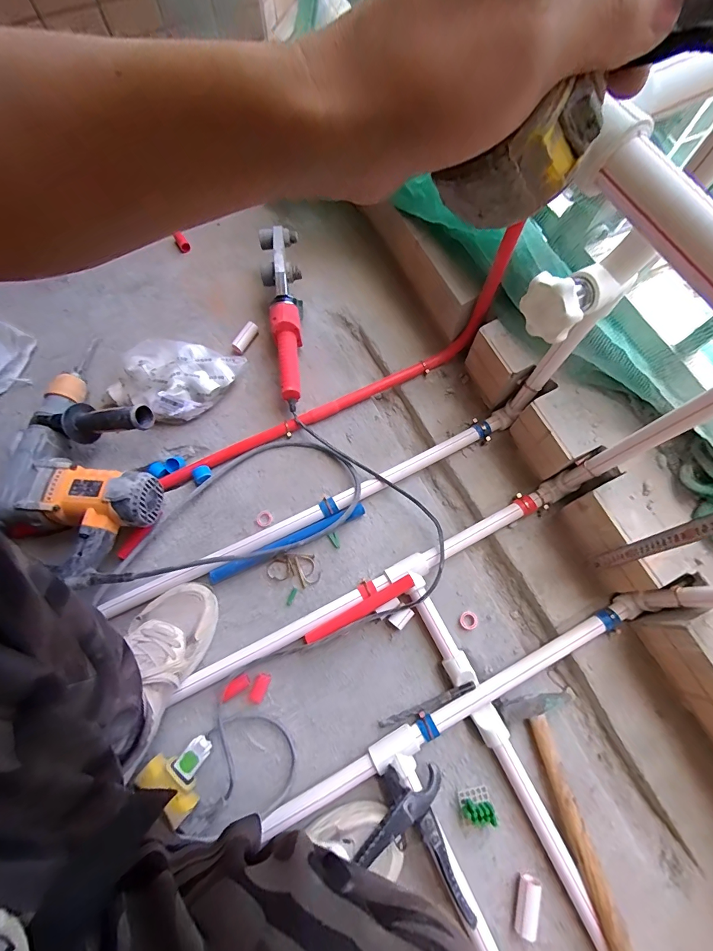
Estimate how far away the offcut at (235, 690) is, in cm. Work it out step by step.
Edge pixels: (220, 699), (249, 679)
True span ≈ 5.2 cm
Span in pixels = √((249 − 220)² + (699 − 679)²) = 35 px
Focal length ≈ 390 px
Depth = focal length × true span ÷ span in pixels = 390 × 5.2 ÷ 35 = 57.9 cm
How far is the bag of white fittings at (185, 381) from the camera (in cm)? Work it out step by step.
Edge pixels: (115, 383), (233, 382)
True span ≈ 21.4 cm
Span in pixels = √((233 − 115)² + (383 − 382)²) = 118 px
Depth = focal length × true span ÷ span in pixels = 390 × 21.4 ÷ 118 = 70.7 cm
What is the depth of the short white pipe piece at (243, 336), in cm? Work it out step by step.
Edge pixels: (255, 324), (233, 354)
True span ≈ 7.2 cm
Span in pixels = √((255 − 233)² + (354 − 324)²) = 37 px
Depth = focal length × true span ÷ span in pixels = 390 × 7.2 ÷ 37 = 75.9 cm
